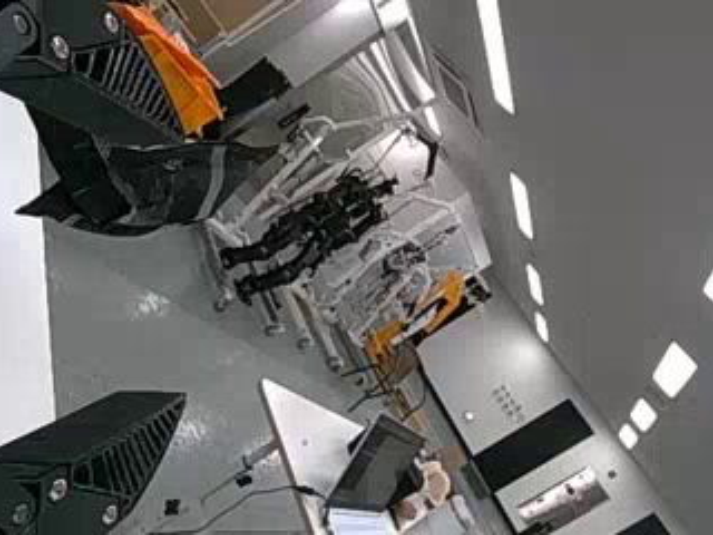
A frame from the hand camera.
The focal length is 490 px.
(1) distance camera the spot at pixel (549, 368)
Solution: 7.53 m
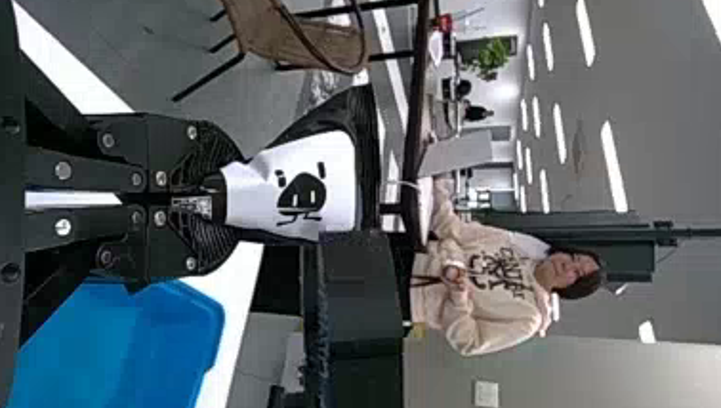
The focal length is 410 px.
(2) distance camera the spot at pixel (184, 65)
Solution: 1.68 m
